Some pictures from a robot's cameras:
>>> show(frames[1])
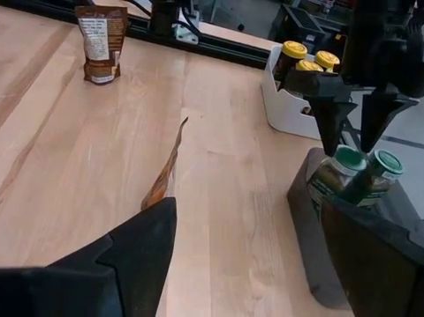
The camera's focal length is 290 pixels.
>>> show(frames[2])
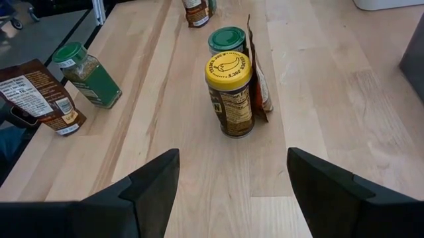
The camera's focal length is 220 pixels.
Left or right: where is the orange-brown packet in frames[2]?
left

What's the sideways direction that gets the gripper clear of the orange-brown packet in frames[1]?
right

